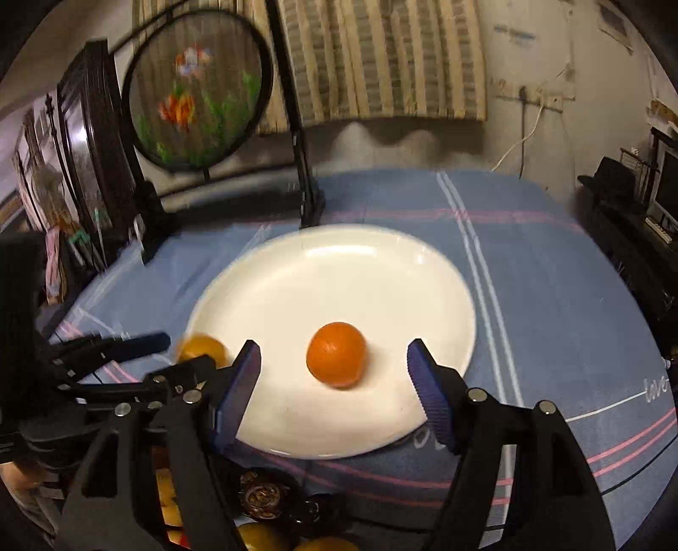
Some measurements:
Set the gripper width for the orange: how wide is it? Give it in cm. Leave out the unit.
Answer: 4.6
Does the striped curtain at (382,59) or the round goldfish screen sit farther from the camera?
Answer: striped curtain
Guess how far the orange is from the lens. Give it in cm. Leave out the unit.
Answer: 16.8
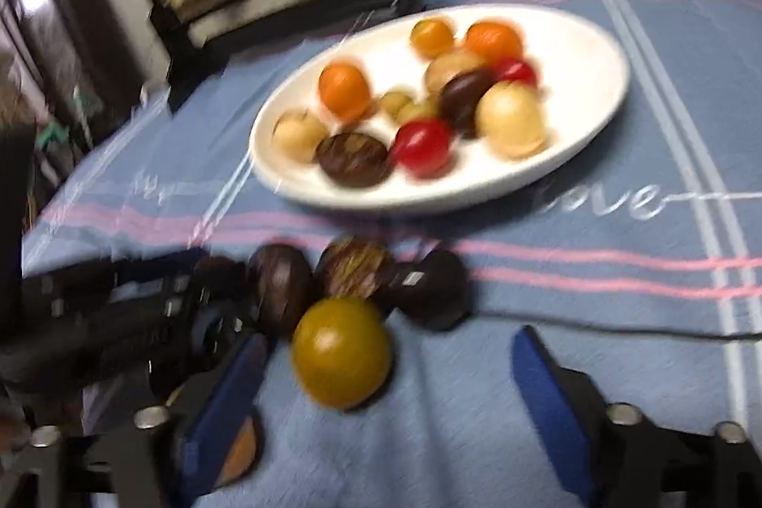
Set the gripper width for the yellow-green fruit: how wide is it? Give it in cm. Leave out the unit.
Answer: 3.7
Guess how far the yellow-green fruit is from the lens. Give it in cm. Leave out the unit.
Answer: 13.4
